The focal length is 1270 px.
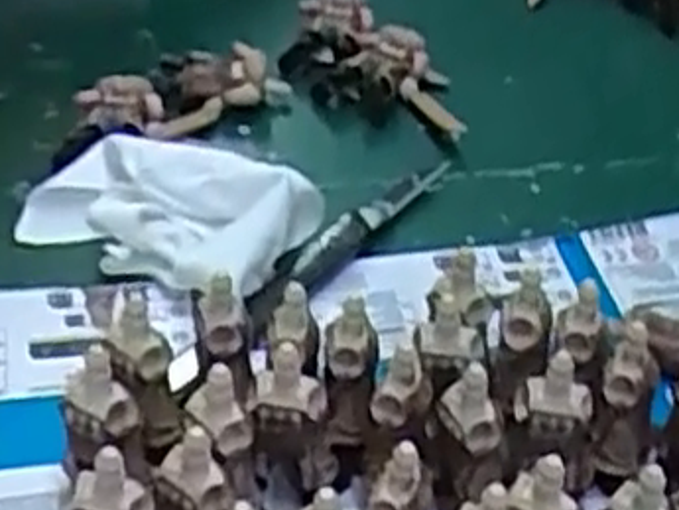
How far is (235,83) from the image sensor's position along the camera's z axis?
56.9 cm

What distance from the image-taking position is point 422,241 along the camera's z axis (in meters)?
0.506

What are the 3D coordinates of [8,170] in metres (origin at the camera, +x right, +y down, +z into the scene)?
(-0.136, -0.035, 0.534)

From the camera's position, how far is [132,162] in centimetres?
49.1

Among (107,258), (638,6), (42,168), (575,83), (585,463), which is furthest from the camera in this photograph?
(638,6)

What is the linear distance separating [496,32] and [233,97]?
153 millimetres

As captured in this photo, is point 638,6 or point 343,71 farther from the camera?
point 638,6

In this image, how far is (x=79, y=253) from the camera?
19.26 inches

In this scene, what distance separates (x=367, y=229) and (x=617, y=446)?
14.8 cm

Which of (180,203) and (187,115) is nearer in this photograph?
(180,203)

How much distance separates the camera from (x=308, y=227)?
1.628ft

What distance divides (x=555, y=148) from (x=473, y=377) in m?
0.213

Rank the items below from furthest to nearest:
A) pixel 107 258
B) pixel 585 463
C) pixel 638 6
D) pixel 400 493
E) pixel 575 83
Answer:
1. pixel 638 6
2. pixel 575 83
3. pixel 107 258
4. pixel 585 463
5. pixel 400 493

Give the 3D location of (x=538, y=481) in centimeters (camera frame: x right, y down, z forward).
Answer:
(5.4, 6.2, 34.5)

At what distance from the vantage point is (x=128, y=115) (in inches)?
21.40

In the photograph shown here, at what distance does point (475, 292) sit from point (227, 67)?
0.206 metres

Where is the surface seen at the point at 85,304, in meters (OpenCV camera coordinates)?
(-0.093, 0.018, 0.473)

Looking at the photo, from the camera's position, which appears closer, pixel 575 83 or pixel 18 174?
pixel 18 174

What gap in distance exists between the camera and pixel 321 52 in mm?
600

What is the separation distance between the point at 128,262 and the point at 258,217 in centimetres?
5.2

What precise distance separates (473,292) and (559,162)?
0.159 metres

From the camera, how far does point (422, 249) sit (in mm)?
504

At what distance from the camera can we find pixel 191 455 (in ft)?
1.130
